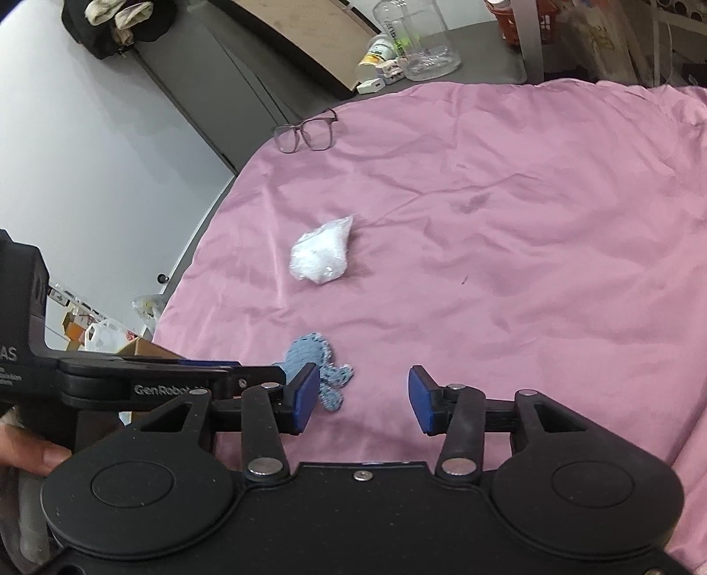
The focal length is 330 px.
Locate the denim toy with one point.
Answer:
(313, 358)

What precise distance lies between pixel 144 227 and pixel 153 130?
1.480 ft

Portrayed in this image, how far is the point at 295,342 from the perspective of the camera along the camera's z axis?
0.28m

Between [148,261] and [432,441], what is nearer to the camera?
[432,441]

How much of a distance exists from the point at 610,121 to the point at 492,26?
23.20 inches

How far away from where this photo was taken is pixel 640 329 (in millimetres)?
163

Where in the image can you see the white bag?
(320, 256)

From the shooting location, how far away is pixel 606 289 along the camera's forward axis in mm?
188

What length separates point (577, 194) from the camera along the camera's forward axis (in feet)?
0.78

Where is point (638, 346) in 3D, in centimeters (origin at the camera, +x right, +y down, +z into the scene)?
(18.0, 3.5, 15.8)

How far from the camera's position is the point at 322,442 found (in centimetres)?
23.5

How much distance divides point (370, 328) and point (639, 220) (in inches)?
9.79

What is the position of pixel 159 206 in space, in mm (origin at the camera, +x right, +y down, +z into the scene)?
(-911, -381, 1242)

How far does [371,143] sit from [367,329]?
0.859ft

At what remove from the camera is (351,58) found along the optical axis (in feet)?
2.10

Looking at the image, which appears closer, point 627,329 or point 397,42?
point 627,329

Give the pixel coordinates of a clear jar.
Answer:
[418, 40]

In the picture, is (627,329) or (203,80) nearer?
(627,329)

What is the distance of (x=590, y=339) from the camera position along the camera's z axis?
17.9 cm

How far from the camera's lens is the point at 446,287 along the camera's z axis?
25.6 centimetres
